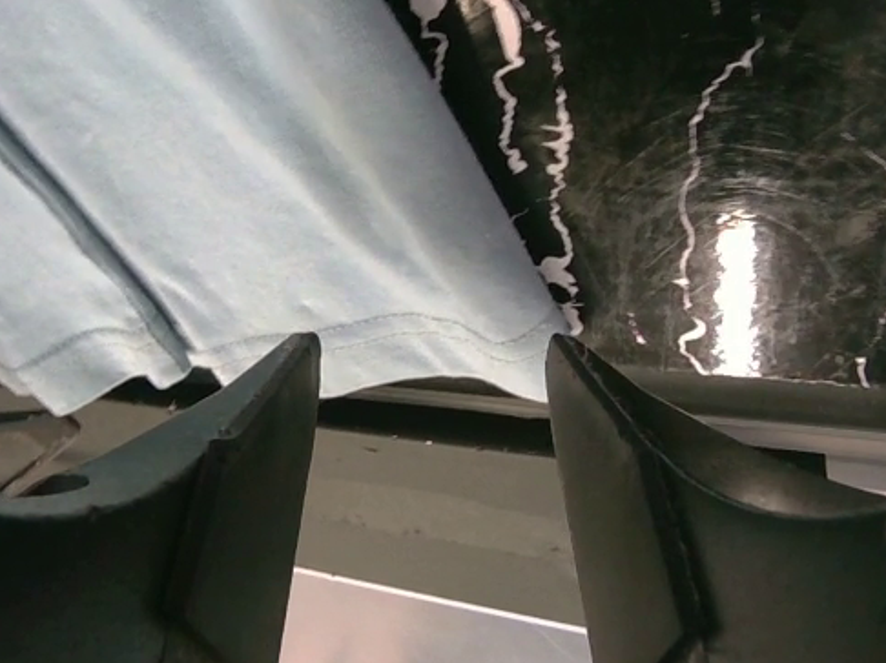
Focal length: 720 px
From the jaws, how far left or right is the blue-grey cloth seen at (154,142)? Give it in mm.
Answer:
71 millimetres left
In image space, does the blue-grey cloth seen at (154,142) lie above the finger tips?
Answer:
yes
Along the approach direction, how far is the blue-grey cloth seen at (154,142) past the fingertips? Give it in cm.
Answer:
5.8 centimetres
